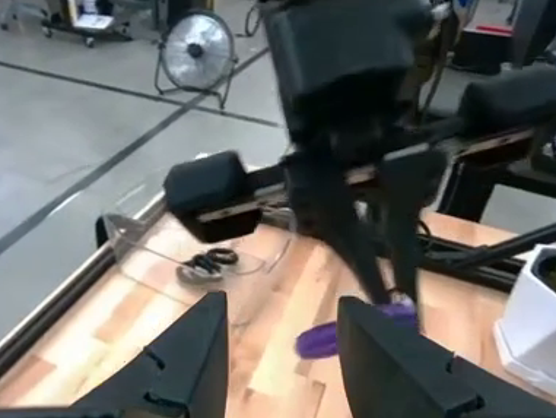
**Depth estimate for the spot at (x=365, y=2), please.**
About 184 millimeters.

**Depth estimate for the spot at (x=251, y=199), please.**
About 237 millimeters.

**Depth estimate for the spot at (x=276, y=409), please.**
About 550 millimeters.

